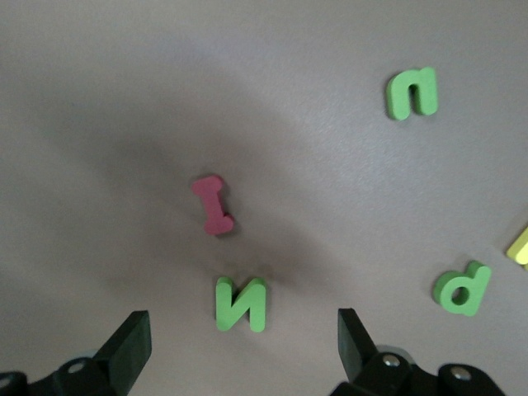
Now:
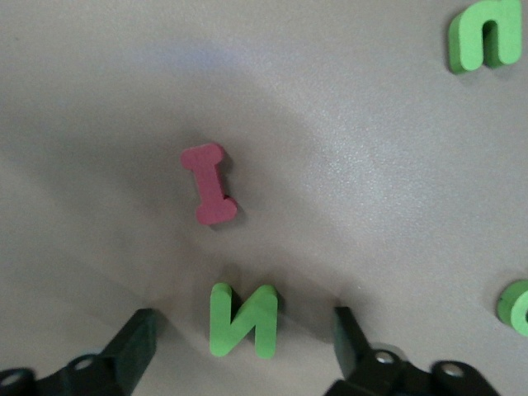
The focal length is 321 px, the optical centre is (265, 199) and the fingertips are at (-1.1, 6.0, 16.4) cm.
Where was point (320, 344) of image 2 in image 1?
[300, 321]
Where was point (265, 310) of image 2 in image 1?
[257, 297]
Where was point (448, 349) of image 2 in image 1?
[397, 324]
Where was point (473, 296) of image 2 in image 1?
[414, 284]
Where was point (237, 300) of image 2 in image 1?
[236, 289]
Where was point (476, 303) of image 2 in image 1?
[416, 289]
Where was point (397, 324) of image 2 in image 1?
[358, 306]
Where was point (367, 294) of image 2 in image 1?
[334, 283]
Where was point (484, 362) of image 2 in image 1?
[424, 334]
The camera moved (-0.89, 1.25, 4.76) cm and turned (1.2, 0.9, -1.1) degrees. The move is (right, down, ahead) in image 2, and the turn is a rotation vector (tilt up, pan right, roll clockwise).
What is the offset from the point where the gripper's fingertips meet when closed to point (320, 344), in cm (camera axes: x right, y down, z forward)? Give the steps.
In image 1: (300, 321)
Lens distortion: small
Without the rotation = (300, 321) rotated by (-1.2, -0.9, 1.1) degrees = (293, 329)
Shift in x = 293 - 320 = -27 px
Pixels from centre = 293 - 265 = 28 px
Depth = (focal length * move right - pixels from centre * move ahead) / shift = (321 * (-0.89) - 28 * 4.76) / (-27) = (-285.69 - 133.28) / (-27) = -418.97 / (-27) = 15.5 cm
Right of the camera = (x - centre x) * depth / focal length = (320 - 265) * 15.5 / 321 = 2.7 cm
Down from the camera = (y - centre y) * depth / focal length = (344 - 199) * 15.5 / 321 = 7.0 cm
From the fingertips = (right, down, depth) - fingertips = (2.7, 7.0, 15.5) - (-1.1, 6.0, 16.4) = (3.8, 1.0, -0.9) cm
If I closed now, would that point be between the fingertips? maybe
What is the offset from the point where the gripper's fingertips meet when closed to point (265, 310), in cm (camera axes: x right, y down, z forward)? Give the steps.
In image 1: (257, 297)
Lens distortion: small
Without the rotation = (257, 297) rotated by (-1.2, -0.9, 1.1) degrees = (250, 304)
Shift in x = 250 - 265 = -15 px
Pixels from centre = 250 - 265 = -15 px
Depth = (focal length * move right - pixels from centre * move ahead) / shift = (321 * (-0.89) - (-15) * 4.76) / (-15) = (-285.69 - (-71.4)) / (-15) = -214.29 / (-15) = 14.3 cm
Right of the camera = (x - centre x) * depth / focal length = (265 - 265) * 14.3 / 321 = 0.0 cm
Down from the camera = (y - centre y) * depth / focal length = (310 - 199) * 14.3 / 321 = 4.9 cm
From the fingertips = (right, down, depth) - fingertips = (0.0, 4.9, 14.3) - (-1.1, 6.0, 16.4) = (1.1, -1.1, -2.1) cm
If I closed now, would that point be between the fingertips? maybe
